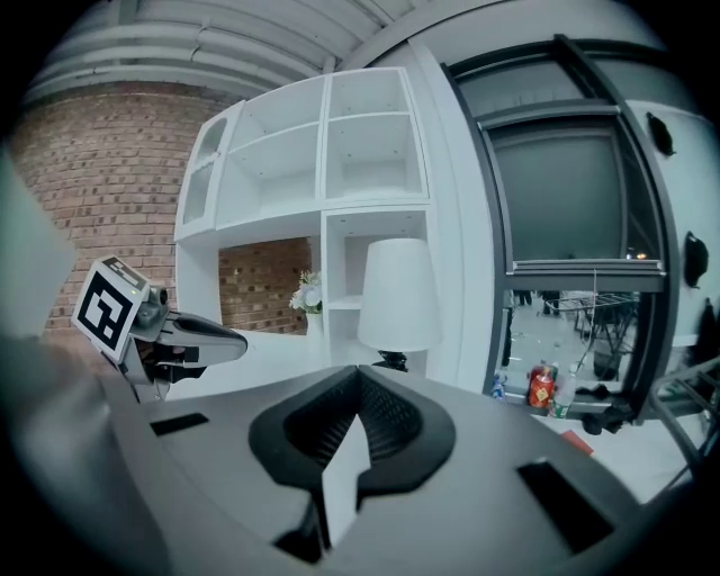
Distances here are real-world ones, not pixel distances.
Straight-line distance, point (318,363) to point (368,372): 52 cm.
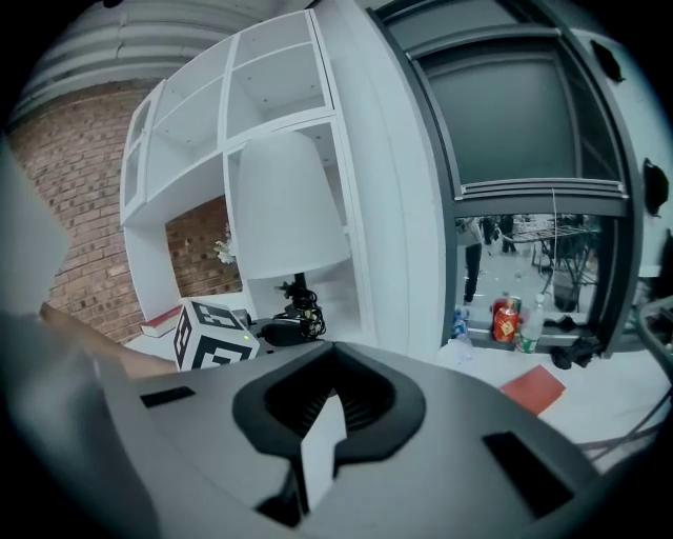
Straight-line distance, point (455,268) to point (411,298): 31 cm.
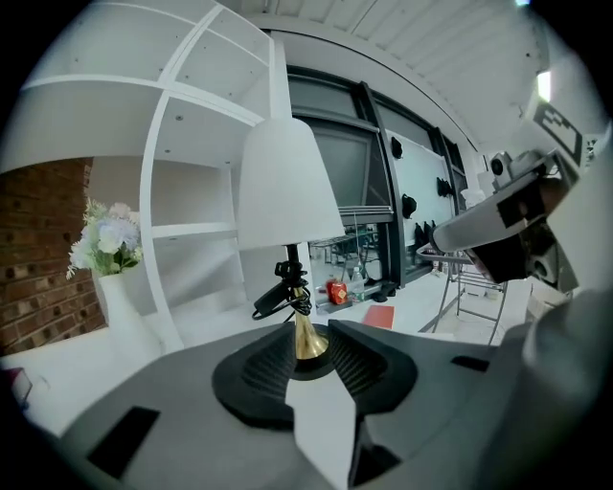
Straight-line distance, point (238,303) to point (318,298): 79 cm.
